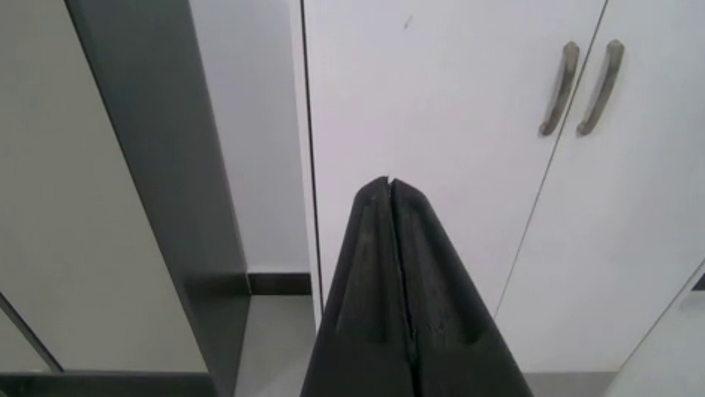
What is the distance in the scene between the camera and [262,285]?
1.052 m

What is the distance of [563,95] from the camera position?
438mm

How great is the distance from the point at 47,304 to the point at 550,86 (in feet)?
2.177

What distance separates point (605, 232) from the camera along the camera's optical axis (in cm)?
57.2

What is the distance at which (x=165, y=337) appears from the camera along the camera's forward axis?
703 millimetres

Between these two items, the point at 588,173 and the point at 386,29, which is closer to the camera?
the point at 386,29

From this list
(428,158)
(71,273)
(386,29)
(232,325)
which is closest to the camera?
(386,29)

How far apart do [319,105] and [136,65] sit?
0.662 ft

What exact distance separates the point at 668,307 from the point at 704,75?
36.1cm

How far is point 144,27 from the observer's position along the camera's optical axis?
0.514 m

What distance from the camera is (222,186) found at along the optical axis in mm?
825

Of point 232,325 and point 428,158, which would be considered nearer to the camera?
point 428,158

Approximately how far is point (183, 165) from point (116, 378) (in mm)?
475

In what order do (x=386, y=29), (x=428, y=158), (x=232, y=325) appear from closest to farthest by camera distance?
(x=386, y=29)
(x=428, y=158)
(x=232, y=325)

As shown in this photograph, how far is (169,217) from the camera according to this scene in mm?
593

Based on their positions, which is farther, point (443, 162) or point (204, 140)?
point (204, 140)

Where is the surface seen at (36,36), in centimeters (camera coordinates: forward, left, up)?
(39.9, 25.4, 13.0)

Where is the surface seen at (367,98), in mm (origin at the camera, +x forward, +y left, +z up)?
(441, -12, 88)

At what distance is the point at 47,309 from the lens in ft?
2.152

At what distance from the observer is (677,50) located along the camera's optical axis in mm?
417

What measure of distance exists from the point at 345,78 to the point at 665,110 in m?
0.296

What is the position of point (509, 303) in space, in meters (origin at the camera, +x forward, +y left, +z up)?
(0.668, -0.212, -0.143)

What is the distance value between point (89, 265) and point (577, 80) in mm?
568
